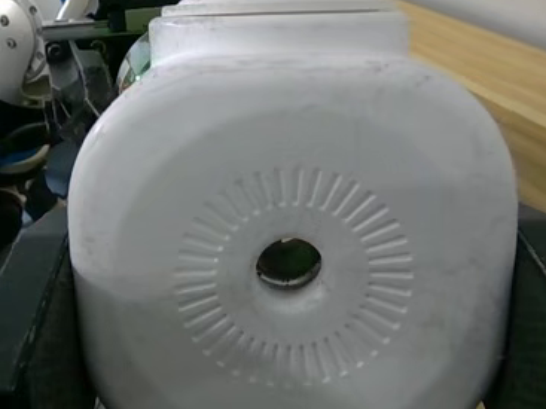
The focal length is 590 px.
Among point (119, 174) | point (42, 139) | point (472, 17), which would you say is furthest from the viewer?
point (472, 17)

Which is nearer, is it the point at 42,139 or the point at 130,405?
the point at 130,405

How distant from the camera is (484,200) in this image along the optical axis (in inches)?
2.92

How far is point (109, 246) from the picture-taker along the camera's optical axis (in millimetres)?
71

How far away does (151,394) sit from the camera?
0.078m

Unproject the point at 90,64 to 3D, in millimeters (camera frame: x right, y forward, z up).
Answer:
(-61, 185, 46)

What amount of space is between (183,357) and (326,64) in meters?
0.041

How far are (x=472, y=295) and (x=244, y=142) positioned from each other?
0.116ft

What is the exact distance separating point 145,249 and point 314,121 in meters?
0.026

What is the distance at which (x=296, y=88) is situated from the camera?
68mm

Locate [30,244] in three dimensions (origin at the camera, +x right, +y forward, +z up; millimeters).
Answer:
(-32, 76, -5)

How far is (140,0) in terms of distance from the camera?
188mm

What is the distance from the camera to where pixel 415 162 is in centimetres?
7.2

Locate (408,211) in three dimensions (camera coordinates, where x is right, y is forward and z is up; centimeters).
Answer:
(1.7, 7.4, -0.1)

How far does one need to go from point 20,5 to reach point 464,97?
0.265 meters

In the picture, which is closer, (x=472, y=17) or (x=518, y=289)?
(x=518, y=289)

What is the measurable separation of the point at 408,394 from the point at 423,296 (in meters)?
0.013

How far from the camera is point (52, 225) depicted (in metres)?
0.080

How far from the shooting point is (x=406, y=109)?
70 mm

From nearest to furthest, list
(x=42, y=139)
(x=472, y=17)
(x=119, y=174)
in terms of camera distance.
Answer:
(x=119, y=174), (x=42, y=139), (x=472, y=17)

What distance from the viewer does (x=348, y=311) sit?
0.078 m

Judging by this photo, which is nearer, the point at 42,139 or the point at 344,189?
the point at 344,189
